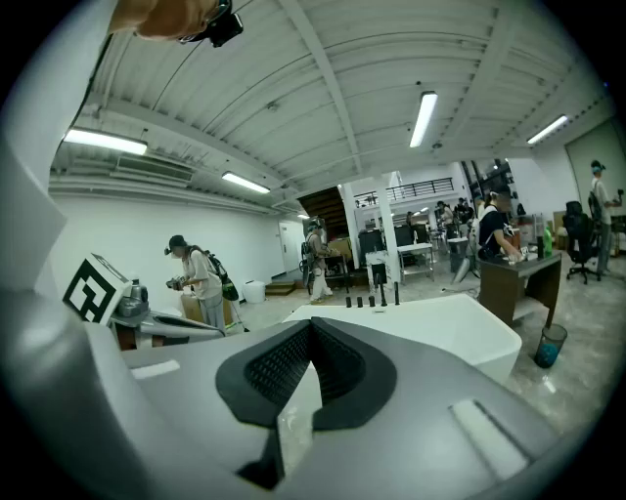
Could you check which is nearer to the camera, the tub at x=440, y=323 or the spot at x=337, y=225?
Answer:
That would be the tub at x=440, y=323.
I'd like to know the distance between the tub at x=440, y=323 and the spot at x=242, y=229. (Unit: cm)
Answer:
Best guess: 453 centimetres.
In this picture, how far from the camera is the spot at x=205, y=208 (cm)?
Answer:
Roughly 310 centimetres from the viewpoint.
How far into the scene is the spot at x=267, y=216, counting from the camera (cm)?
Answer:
Roughly 505 centimetres.
